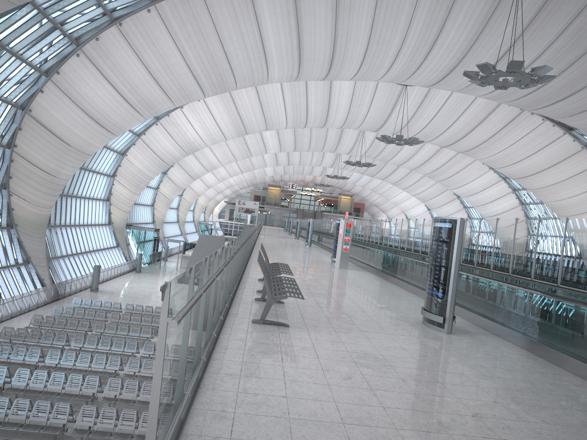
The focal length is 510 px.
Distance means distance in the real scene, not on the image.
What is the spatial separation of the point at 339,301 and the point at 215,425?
6925 mm

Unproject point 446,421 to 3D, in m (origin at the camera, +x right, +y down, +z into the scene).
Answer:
(1.26, 1.66, 4.18)

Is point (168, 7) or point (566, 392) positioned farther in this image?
point (168, 7)

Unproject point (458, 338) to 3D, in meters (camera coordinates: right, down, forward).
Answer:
(2.56, 1.84, 7.91)

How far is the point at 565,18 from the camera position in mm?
26146

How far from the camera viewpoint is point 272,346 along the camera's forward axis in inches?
235

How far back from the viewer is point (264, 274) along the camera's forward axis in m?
7.17

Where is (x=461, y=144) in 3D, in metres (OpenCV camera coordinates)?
(16.68, -7.53, 50.40)

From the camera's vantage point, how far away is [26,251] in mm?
30309

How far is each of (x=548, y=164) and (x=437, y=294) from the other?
45.7 meters

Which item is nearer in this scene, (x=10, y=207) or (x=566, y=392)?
(x=566, y=392)

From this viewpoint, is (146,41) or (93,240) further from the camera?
(93,240)

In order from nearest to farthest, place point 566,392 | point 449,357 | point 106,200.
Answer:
point 566,392 < point 449,357 < point 106,200

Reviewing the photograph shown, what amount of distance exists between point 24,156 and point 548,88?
31.2 m

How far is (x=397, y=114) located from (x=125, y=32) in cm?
2817

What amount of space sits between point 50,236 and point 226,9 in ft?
64.1

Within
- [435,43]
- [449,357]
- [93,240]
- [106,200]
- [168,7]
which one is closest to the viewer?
[449,357]

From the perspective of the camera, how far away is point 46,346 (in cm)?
2010

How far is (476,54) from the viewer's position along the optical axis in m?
29.3

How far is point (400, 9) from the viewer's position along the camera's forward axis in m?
26.5

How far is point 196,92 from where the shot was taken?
31.6 meters

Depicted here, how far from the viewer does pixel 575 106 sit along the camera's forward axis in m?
32.6

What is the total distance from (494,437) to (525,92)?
109 feet
